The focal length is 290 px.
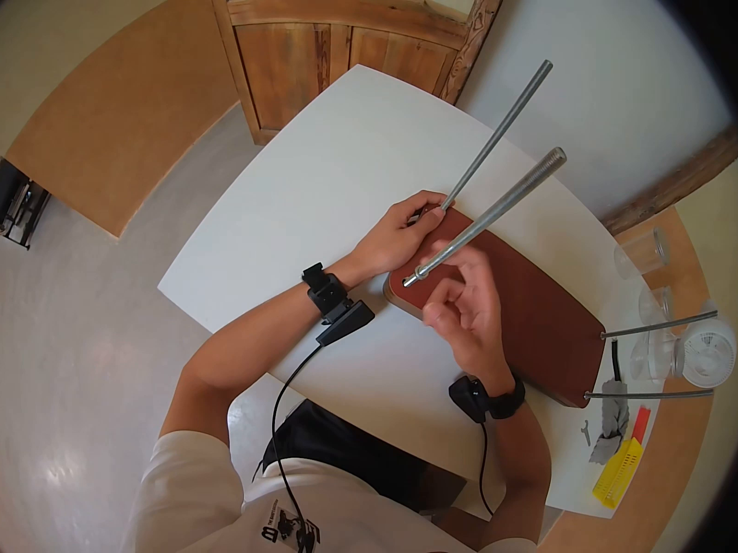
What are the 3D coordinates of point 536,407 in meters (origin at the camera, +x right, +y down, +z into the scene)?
(0.285, 0.207, 0.372)

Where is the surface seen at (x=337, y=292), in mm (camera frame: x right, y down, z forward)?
(-33, 16, 300)

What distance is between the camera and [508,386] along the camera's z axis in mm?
272

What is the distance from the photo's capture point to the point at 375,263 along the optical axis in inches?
12.09

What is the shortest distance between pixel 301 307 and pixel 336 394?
0.121 meters

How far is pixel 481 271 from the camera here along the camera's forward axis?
0.250 meters

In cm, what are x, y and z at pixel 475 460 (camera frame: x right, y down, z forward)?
(17.8, 28.1, 35.3)

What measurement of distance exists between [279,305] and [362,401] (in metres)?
0.161

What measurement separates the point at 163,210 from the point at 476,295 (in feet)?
4.804

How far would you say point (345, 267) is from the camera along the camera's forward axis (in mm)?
306

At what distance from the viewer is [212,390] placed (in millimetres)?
249

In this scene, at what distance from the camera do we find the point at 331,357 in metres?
0.333

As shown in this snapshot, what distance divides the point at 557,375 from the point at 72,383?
1.868 metres

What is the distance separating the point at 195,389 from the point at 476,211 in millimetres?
453

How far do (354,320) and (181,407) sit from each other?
216 millimetres

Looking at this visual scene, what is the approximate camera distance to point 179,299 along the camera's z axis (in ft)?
1.081

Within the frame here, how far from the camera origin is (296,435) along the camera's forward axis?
47.2 centimetres

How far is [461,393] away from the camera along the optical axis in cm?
31.6
